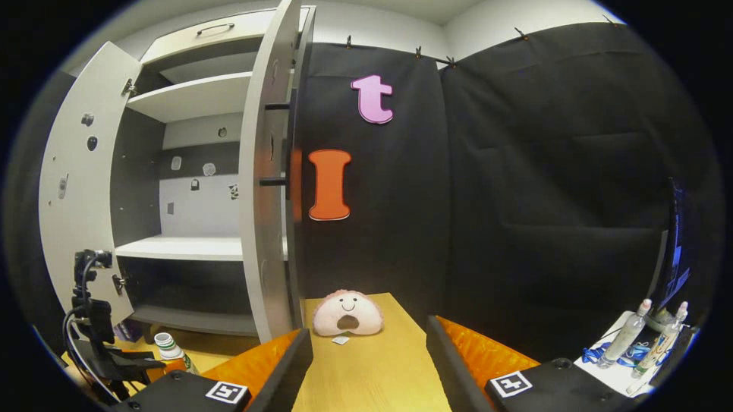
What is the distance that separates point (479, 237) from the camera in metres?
0.961

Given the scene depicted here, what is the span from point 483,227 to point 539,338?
0.606 meters

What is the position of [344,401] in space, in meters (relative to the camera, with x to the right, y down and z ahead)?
(-0.044, 0.468, 0.349)

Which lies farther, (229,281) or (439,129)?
(439,129)

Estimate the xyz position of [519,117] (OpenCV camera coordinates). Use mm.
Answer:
(618, -423, 780)

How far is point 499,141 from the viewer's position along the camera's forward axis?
0.881 m

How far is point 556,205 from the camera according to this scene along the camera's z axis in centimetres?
67.8

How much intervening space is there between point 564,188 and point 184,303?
1.334m

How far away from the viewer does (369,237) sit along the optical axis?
0.976 metres

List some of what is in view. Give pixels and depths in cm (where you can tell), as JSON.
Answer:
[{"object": "bottle", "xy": [166, 347]}, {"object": "pink plush toy", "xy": [348, 315], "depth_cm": 63.2}]

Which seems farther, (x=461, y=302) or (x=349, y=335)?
(x=461, y=302)

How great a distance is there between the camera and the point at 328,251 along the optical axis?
93.4 cm

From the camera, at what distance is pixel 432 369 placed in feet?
1.495

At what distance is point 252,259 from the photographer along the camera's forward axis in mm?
195

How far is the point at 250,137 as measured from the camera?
0.624ft

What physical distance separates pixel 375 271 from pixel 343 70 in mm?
1011

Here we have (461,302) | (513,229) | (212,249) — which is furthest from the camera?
(461,302)

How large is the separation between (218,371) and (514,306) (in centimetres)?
105.7
